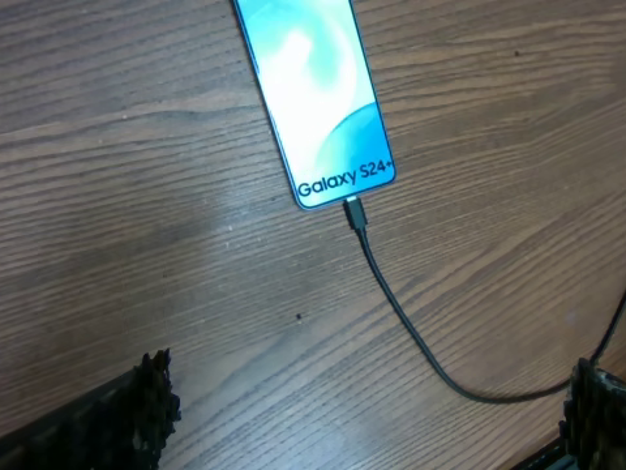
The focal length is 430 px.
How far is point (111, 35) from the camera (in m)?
0.239
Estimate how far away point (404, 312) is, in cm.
32.7
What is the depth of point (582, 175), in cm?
38.3
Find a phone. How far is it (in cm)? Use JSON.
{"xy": [300, 31], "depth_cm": 27.1}
